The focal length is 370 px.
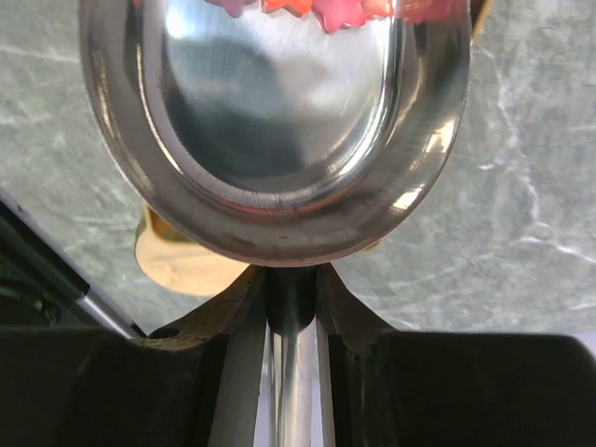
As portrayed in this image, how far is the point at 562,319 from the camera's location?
37.0 cm

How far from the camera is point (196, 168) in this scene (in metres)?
0.113

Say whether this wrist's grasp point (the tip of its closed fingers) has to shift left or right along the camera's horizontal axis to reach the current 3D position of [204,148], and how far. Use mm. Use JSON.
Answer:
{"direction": "left", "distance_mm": 26}

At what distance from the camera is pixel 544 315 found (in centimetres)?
36.0

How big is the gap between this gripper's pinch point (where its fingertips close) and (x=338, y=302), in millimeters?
54

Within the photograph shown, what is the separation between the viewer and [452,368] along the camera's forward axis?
0.104 feet

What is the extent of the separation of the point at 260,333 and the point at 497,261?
0.788 feet

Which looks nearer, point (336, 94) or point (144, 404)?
point (144, 404)

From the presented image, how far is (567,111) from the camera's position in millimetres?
203

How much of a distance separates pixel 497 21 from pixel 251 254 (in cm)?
15.7

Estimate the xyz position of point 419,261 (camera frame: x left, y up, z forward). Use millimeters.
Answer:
(-88, -30, 283)

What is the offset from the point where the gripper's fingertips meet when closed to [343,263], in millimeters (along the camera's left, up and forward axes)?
(-34, -13, 127)

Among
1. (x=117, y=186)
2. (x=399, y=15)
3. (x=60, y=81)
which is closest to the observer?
(x=399, y=15)

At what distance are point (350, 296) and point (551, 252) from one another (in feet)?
0.871

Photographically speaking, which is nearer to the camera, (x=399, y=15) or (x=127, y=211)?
(x=399, y=15)

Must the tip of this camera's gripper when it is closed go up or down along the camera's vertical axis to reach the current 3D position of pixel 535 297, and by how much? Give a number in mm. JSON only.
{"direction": "down", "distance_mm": 52}

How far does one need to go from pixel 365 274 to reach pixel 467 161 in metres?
0.115

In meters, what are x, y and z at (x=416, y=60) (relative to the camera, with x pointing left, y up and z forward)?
(-0.038, 0.055, 0.125)

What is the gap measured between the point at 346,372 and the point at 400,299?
0.286 metres

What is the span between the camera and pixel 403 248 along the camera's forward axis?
0.270m

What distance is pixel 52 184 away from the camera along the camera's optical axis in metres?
0.206

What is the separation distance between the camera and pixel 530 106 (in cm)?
19.9

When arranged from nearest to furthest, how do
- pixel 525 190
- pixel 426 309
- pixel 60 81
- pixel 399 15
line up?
pixel 399 15
pixel 60 81
pixel 525 190
pixel 426 309

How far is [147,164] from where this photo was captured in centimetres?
10.2

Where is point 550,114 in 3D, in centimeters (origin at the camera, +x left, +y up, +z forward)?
(-13.8, 6.0, 20.3)

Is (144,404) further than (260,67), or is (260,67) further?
(260,67)
